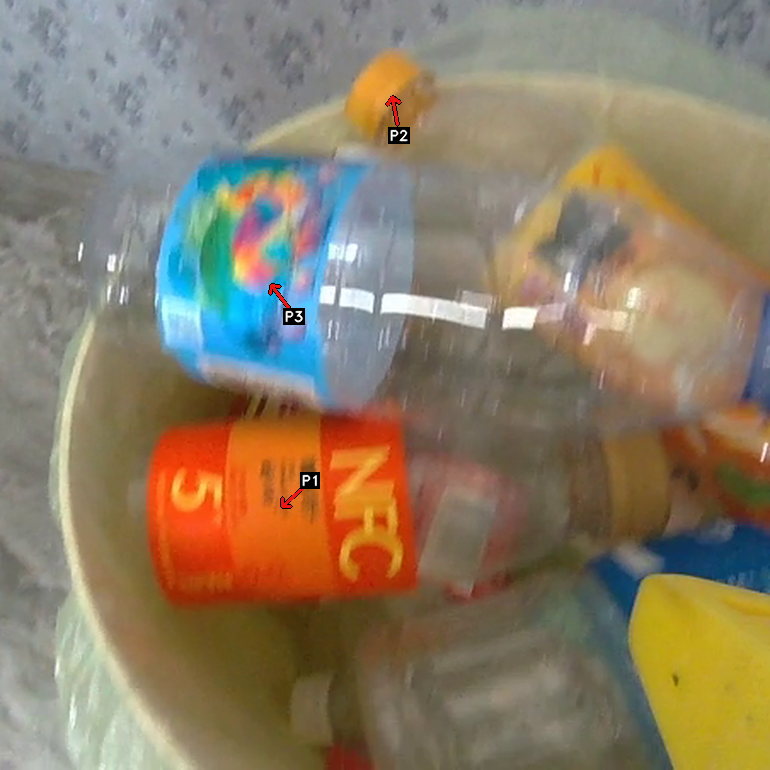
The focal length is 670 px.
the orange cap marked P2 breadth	30 mm
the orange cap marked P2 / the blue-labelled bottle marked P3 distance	101 mm
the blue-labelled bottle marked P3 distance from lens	164 mm
